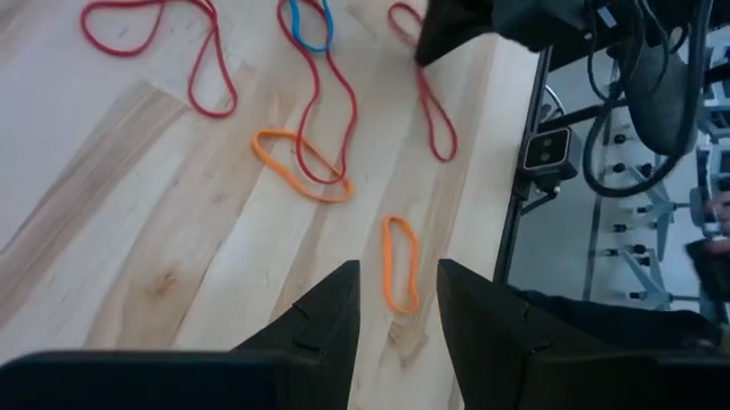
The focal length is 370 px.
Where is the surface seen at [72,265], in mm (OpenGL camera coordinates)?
(-146, -28, -180)

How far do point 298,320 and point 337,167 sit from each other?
0.21m

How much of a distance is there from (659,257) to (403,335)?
2.84 m

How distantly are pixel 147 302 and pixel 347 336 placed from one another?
0.17 meters

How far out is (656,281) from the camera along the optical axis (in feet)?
7.38

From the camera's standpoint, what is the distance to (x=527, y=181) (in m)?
0.39

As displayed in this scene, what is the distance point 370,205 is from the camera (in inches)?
11.05

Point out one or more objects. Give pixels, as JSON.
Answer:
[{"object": "small orange band", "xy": [400, 262]}]

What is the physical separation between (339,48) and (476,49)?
0.548ft

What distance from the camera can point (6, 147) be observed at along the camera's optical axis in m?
0.17

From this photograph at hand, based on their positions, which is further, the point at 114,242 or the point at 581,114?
the point at 581,114

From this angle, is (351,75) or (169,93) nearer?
(169,93)

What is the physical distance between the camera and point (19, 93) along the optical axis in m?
0.18

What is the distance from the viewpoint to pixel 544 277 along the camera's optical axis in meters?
1.82

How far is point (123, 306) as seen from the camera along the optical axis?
0.19m

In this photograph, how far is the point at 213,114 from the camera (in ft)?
0.74

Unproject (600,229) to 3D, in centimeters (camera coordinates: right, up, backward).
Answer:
(138.1, -12.5, -217.9)

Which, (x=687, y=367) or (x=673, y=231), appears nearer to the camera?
(x=687, y=367)
